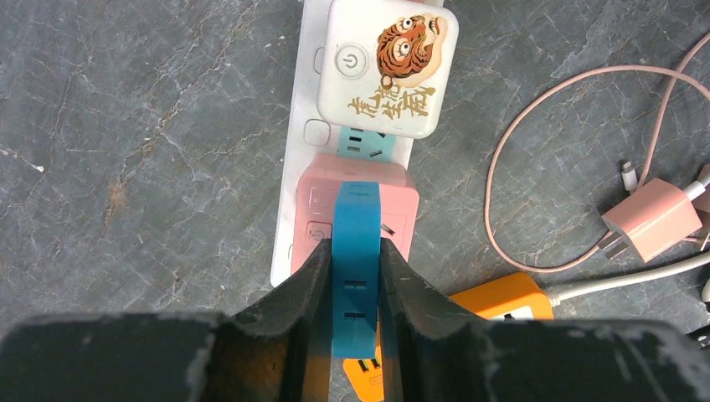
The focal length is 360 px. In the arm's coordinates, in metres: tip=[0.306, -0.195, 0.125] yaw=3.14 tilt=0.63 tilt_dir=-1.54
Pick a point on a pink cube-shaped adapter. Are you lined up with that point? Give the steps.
Pink cube-shaped adapter: pixel (654, 219)
Spot straight below the gripper: (356, 247)
Offset right in the picture ≈ 0.192 m
Offset up in the picture ≈ -0.017 m (measured parallel to the ground, though from here the point appears above the landing spot)
Picture right, in the arm's axes = (cos(yaw), sin(yaw)) = (cos(3.14), sin(3.14)) = (-1.000, 0.002)
Picture up, in the arm's axes = (-sin(yaw), cos(yaw)) = (-0.002, -1.000)
Move = offset right × picture right + offset up × picture up = 0.192 × (-1.000, 0.002) + (-0.017) × (-0.002, -1.000) = (-0.192, 0.017) m
Target = tip + move = (0.306, -0.195) + (-0.192, 0.017) = (0.114, -0.178) m
Distance to move = √((-0.192)² + 0.017²) = 0.193 m
Lined up (within 0.02 m)? 0.193 ≥ 0.02, so no
